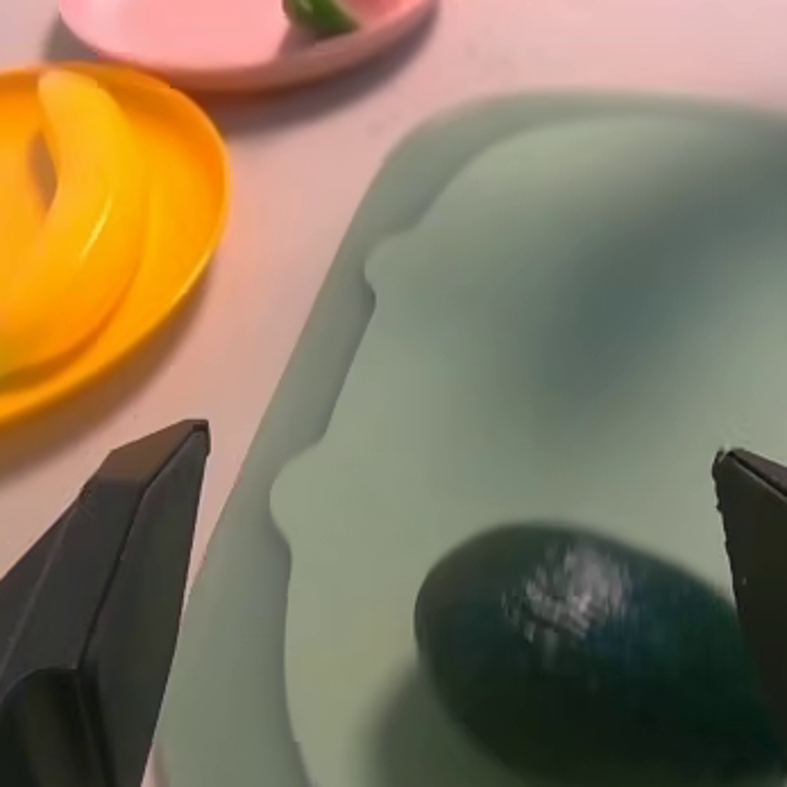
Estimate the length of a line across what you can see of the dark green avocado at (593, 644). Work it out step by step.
True span ≈ 5.2 cm
Endpoints: (586, 534), (602, 783)
Span in the image = sqrt((602 - 586)^2 + (783 - 534)^2) = 250 px
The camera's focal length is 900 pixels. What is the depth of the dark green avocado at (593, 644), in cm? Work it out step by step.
Depth = focal length * true span / span in the image = 900 * 5.2 / 250 = 18.7 cm
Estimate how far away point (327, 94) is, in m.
0.394
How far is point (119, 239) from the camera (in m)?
0.324
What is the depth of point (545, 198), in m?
0.336
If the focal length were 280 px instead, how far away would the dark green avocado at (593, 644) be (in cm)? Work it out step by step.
Depth = focal length * true span / span in the image = 280 * 5.2 / 250 = 5.8 cm
